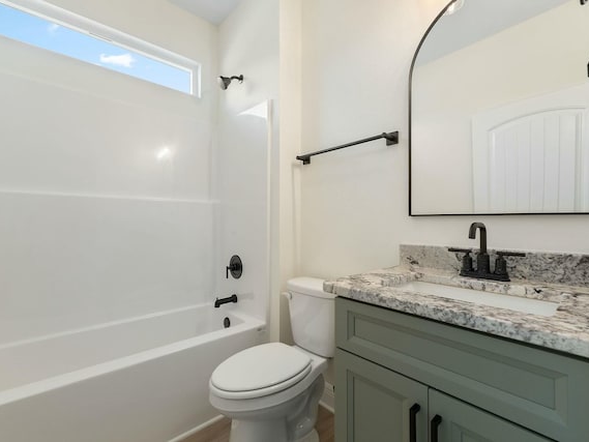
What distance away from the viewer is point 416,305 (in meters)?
0.76

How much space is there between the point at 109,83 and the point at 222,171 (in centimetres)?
93

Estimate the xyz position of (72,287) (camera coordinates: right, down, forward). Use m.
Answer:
(-1.36, 0.41, 1.74)

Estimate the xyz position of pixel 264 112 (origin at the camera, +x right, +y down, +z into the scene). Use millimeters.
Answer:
(-195, -709, 1840)

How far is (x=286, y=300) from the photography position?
1774 mm

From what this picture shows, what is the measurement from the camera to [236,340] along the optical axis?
5.41 feet

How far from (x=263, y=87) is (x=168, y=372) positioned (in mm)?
1784

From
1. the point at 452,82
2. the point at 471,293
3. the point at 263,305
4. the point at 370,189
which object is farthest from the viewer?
the point at 263,305

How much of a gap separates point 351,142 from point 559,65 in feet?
2.83

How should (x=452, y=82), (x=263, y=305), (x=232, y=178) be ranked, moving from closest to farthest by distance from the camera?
1. (x=452, y=82)
2. (x=263, y=305)
3. (x=232, y=178)

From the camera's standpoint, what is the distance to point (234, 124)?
215 centimetres

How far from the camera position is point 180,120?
2.21 metres

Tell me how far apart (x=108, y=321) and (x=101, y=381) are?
753mm

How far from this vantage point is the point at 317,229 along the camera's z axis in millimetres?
1799

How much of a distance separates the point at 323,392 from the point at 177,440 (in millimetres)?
786

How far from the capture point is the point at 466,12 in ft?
3.90

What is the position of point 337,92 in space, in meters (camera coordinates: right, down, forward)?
(0.26, -0.77, 1.69)

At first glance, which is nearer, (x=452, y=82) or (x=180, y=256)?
(x=452, y=82)

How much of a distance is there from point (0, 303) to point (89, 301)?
40 cm

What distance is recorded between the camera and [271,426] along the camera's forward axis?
1229 mm

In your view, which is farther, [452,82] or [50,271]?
[50,271]

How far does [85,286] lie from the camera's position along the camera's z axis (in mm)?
1781

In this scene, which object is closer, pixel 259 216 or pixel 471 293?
pixel 471 293
